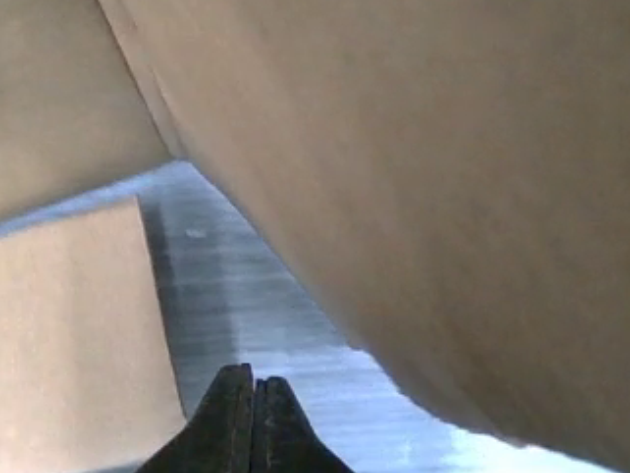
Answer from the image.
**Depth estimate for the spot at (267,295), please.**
18.3 cm or so.

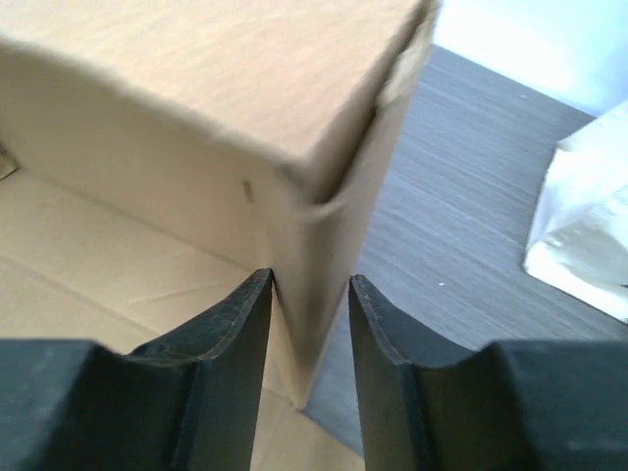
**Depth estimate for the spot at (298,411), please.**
20.9 cm or so.

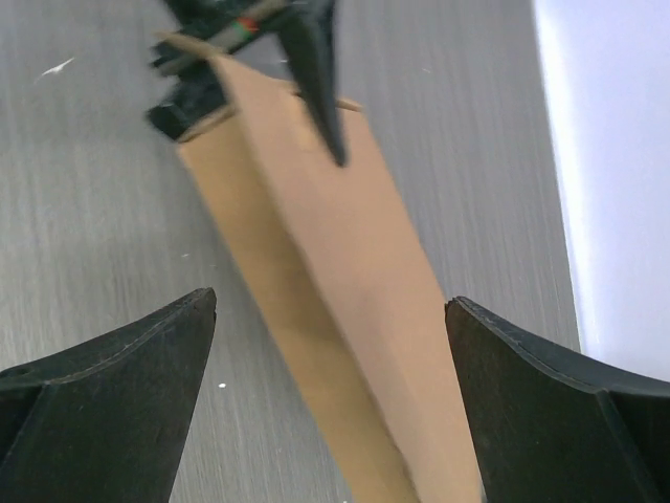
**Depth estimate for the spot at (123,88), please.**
32.7 cm or so.

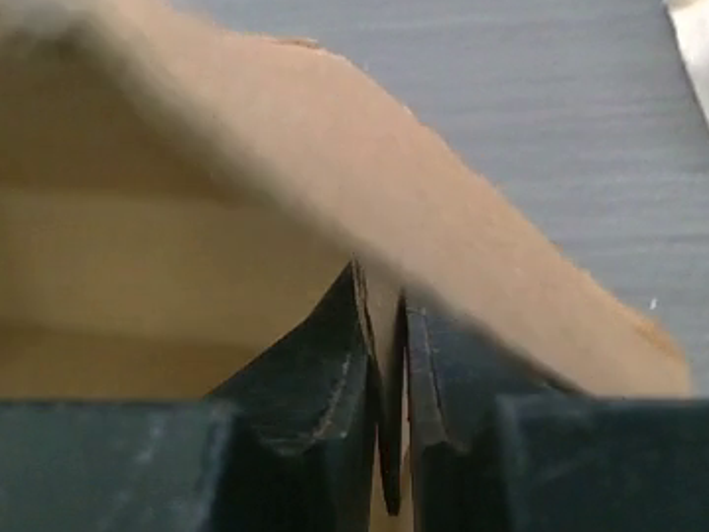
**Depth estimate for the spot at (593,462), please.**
3.3 cm or so.

